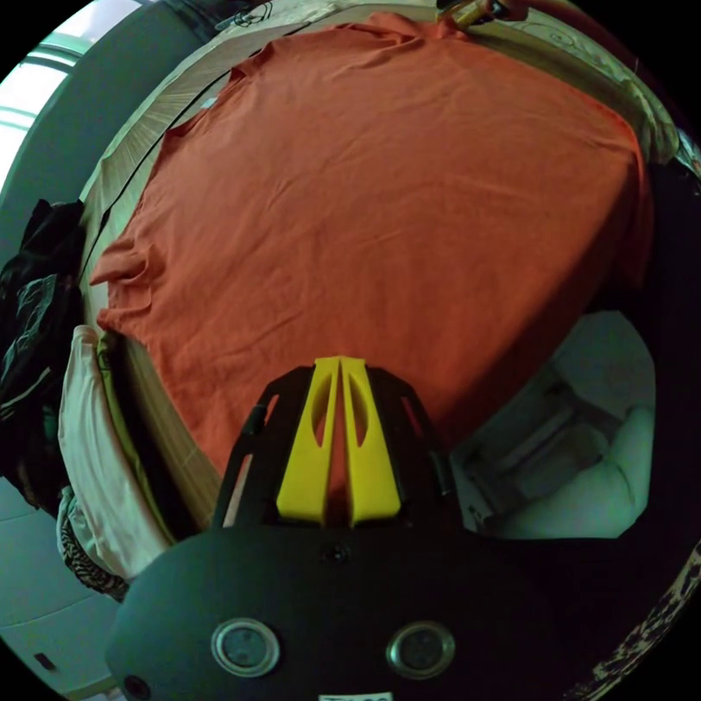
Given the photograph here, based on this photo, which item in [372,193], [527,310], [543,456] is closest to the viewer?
[527,310]

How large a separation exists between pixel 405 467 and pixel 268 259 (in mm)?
264

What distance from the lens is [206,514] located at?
0.910ft

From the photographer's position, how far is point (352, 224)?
0.236m

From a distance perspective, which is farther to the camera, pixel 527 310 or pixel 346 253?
pixel 346 253

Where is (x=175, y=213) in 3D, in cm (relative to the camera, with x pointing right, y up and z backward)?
(-30.7, 25.2, -32.8)

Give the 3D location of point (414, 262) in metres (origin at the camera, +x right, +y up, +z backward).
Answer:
(0.060, 0.082, -0.216)

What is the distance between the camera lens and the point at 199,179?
0.319 metres

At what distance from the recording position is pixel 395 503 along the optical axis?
0.061 meters

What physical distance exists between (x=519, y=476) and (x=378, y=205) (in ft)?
2.810

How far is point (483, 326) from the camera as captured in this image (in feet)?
0.638

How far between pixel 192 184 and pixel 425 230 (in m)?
0.412

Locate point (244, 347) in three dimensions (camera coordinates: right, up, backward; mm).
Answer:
(-120, 4, -261)

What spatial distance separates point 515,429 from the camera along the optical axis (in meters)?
0.769

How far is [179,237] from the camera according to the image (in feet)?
1.039

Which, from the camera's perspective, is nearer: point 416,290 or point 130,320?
point 416,290

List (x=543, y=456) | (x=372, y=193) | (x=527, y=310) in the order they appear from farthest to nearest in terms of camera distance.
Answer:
(x=543, y=456), (x=372, y=193), (x=527, y=310)

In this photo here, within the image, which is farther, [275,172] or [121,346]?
[121,346]

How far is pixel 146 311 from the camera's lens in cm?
31.0

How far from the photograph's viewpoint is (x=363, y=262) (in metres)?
0.231

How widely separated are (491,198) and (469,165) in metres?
0.049

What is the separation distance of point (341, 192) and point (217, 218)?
0.188 meters

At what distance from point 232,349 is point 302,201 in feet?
0.635
